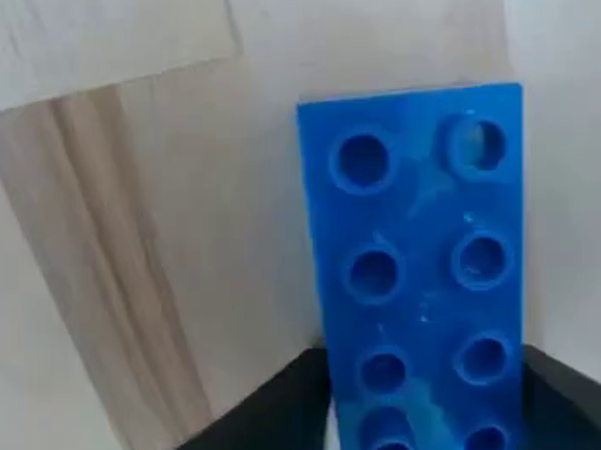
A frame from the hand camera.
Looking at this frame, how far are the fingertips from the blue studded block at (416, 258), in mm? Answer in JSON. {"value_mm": 33}
